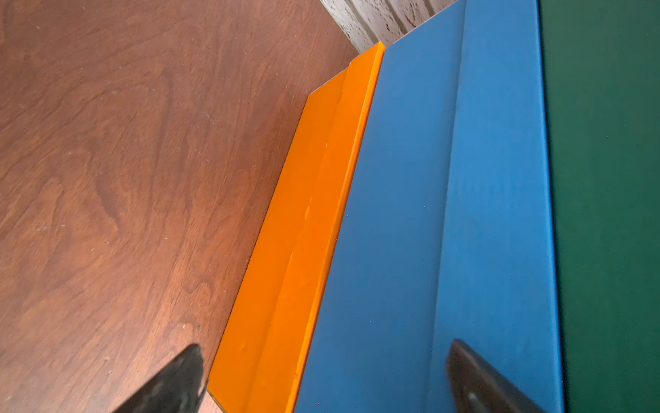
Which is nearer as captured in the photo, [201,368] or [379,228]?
[201,368]

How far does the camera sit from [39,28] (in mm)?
172

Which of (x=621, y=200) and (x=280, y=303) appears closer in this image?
(x=621, y=200)

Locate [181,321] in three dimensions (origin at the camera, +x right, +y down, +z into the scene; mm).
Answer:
(-126, 91, 211)

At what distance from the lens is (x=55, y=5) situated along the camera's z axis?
0.178 m

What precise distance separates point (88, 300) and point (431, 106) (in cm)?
27.2

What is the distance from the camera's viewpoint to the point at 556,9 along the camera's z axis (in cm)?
13.8

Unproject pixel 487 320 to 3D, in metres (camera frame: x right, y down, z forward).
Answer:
(0.060, 0.041, 0.096)

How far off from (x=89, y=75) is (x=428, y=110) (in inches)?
9.89

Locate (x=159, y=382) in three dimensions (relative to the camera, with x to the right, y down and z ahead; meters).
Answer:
(-0.049, 0.047, 0.071)

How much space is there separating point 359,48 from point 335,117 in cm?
25.7

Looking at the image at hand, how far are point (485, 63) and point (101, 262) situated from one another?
0.289 meters

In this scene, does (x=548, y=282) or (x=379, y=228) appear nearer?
(x=548, y=282)

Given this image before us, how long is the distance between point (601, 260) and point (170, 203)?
263 mm

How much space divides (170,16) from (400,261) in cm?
28.2

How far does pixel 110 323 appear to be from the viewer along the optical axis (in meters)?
0.181

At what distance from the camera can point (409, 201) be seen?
14.9 cm

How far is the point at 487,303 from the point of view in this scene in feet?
0.321

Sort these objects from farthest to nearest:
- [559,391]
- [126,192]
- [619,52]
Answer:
1. [126,192]
2. [619,52]
3. [559,391]

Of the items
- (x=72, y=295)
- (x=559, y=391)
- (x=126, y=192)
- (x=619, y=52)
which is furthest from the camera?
(x=126, y=192)

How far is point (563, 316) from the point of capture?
0.277 ft

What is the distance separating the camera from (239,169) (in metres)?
0.259

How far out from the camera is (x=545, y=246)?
0.094m
